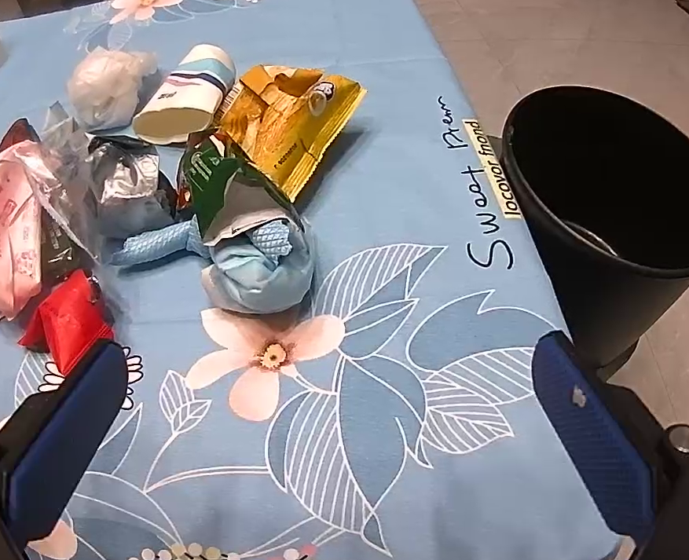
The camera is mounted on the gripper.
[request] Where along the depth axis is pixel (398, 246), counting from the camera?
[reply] 31.6 cm
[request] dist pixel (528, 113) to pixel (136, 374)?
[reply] 36.9 cm
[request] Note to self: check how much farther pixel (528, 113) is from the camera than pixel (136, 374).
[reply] 11.3 cm
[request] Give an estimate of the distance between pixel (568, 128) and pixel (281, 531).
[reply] 41.3 cm
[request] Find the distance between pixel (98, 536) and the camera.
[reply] 21.7 cm
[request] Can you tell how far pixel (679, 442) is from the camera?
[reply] 6.7 cm
